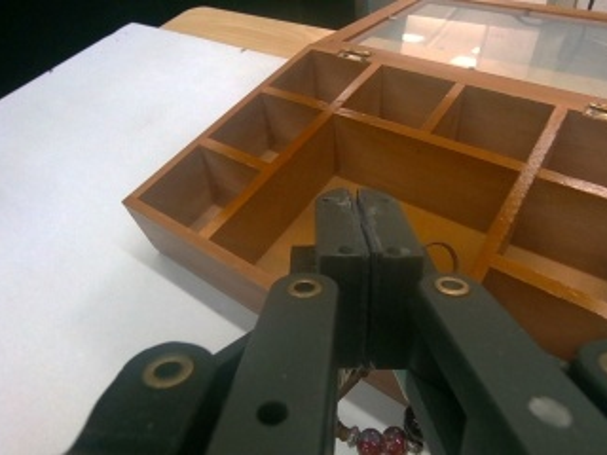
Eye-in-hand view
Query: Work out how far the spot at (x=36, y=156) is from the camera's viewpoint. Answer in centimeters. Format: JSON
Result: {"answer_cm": 38.7}
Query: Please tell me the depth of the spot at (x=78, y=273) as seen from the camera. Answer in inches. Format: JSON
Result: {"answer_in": 11.3}
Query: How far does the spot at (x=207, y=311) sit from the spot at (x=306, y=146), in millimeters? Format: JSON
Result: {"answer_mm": 117}
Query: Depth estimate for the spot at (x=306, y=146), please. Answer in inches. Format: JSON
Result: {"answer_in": 10.1}
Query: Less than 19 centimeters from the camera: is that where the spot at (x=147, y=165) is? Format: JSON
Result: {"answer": false}
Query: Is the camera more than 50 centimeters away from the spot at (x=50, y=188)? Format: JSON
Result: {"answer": false}
